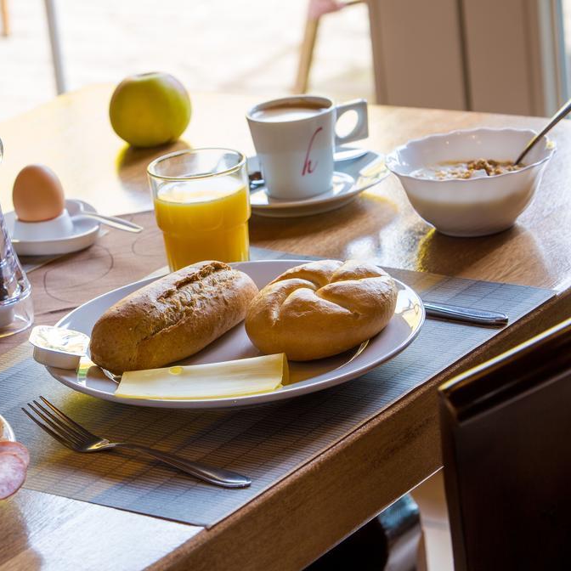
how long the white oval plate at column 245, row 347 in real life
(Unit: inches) About 10.0 inches.
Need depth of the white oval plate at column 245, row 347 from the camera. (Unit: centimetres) Looks like 111.8 centimetres.
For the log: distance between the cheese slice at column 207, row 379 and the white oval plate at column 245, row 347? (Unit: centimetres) 8.5 centimetres or so.
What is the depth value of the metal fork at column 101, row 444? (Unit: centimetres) Looks like 101.3 centimetres.
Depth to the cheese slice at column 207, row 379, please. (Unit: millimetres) Roughly 1041 millimetres.
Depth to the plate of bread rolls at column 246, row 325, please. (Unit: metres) I'd estimate 1.092 metres.
